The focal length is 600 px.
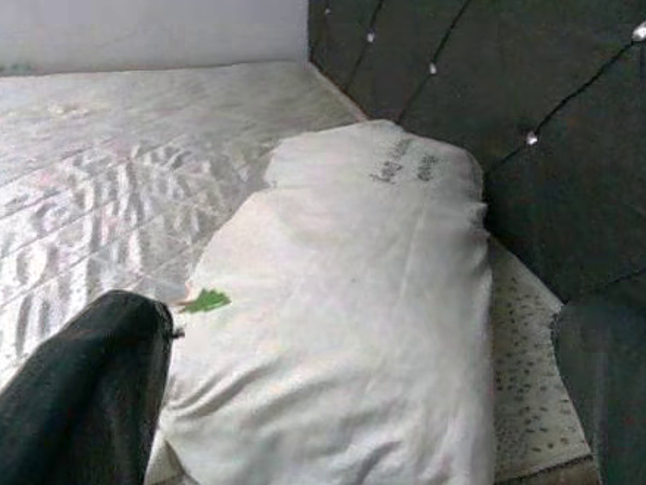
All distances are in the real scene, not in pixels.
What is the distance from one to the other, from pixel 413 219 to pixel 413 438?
0.251 metres

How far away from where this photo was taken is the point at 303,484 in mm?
479

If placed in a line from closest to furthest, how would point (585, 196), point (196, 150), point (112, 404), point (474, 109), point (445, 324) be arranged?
1. point (112, 404)
2. point (445, 324)
3. point (585, 196)
4. point (474, 109)
5. point (196, 150)

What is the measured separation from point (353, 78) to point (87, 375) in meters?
1.304

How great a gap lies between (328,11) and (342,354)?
1106 mm

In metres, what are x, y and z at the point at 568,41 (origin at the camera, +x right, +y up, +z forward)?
(0.286, 0.232, 0.707)

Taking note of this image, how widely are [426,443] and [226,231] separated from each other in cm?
32.2

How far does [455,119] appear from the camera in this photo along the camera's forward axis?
3.137ft

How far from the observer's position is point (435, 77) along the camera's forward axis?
997 millimetres

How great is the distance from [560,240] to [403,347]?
1.206 feet

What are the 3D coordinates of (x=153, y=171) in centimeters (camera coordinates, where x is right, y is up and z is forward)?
(-29.5, 12.2, 104.7)

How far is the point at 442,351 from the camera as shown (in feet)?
1.645

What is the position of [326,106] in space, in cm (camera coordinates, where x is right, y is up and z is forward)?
(0.7, 29.7, 133.8)

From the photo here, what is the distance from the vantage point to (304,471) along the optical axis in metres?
0.479

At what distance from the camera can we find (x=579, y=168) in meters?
0.717

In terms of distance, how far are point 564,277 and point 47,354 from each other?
77.0 cm

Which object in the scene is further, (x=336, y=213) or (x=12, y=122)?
(x=12, y=122)

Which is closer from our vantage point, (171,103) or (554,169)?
(554,169)

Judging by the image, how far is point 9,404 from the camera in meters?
0.065

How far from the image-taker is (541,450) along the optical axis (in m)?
0.573

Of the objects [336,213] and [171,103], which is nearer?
[336,213]

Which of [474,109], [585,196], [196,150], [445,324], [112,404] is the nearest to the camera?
[112,404]

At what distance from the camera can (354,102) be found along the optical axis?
4.395ft
